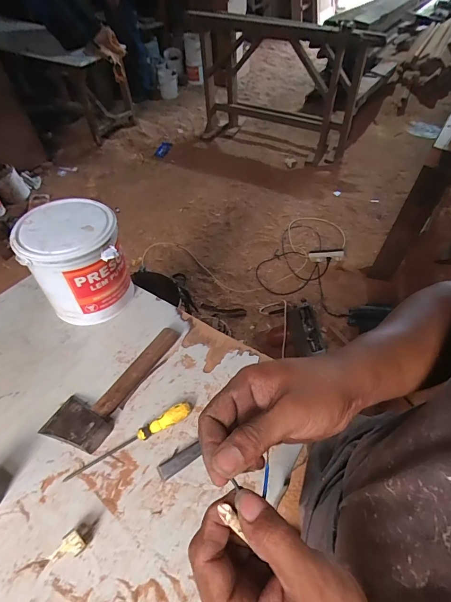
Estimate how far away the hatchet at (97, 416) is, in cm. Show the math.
Edge pixels: (168, 327), (65, 443)
True span parallel to the image plane ≈ 29.5 cm
Span in the image = sqrt((168 - 65)^2 + (443 - 327)^2) = 155 px
Focal length ≈ 330 px
Depth = focal length * true span / span in the image = 330 * 29.5 / 155 = 62.8 cm
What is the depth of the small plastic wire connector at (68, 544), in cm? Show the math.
Edge pixels: (50, 560), (81, 534)
True span parallel to the image plane ≈ 5.7 cm
Span in the image = sqrt((81 - 50)^2 + (560 - 534)^2) = 40 px
Depth = focal length * true span / span in the image = 330 * 5.7 / 40 = 47.0 cm
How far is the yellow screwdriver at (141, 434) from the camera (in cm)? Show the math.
Edge pixels: (63, 481), (192, 404)
True span parallel to the image plane ≈ 25.5 cm
Span in the image = sqrt((192 - 63)^2 + (481 - 404)^2) = 150 px
Depth = focal length * true span / span in the image = 330 * 25.5 / 150 = 56.1 cm
